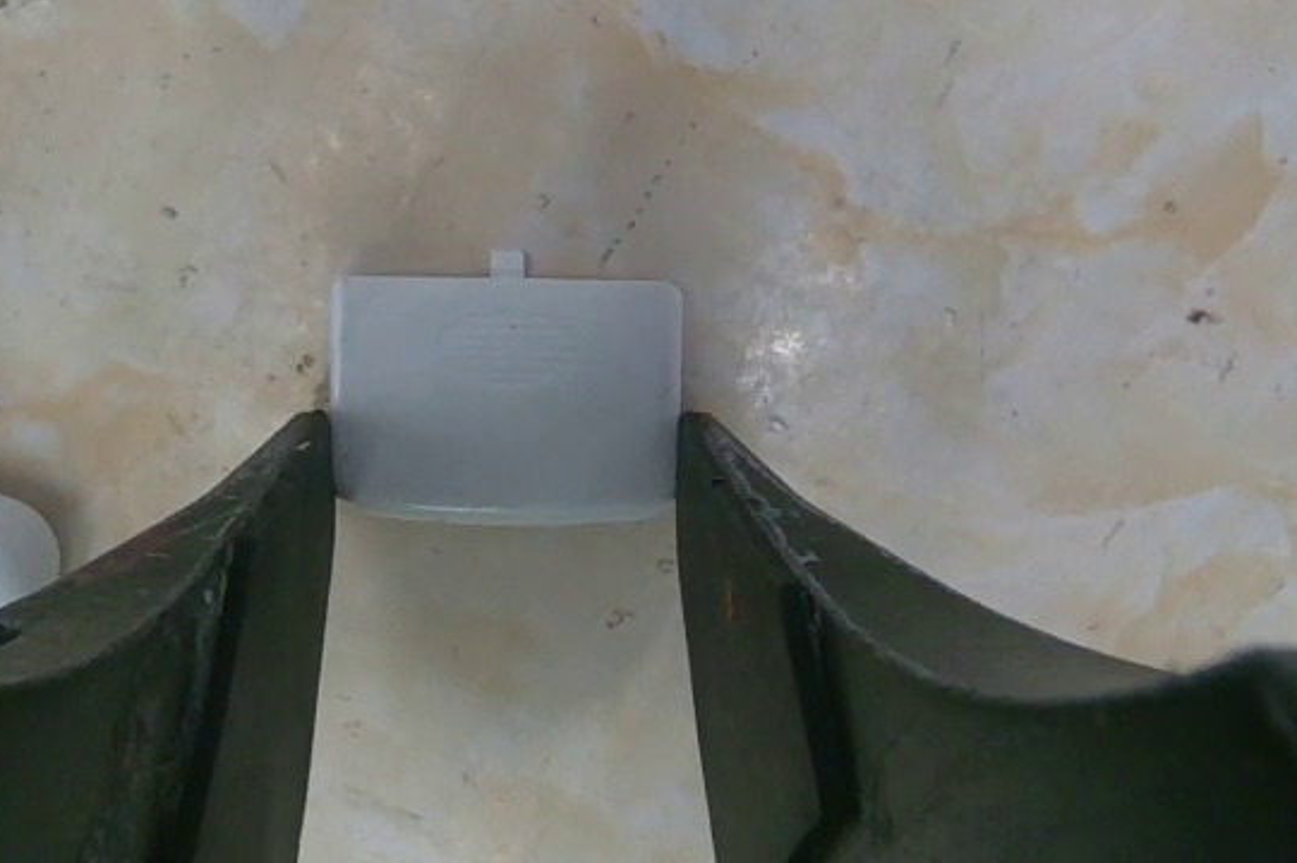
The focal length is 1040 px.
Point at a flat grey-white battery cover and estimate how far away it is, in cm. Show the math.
Location: (507, 372)
Edges: (328, 383), (680, 394)
Span in the image = sqrt((680 - 328)^2 + (394 - 383)^2) = 352 px
Physical span: about 4.9 cm
Depth = focal length * physical span / span in the image = 1040 * 4.9 / 352 = 14.5 cm
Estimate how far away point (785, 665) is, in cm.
8.2
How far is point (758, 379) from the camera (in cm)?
15.0
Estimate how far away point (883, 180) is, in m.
0.144
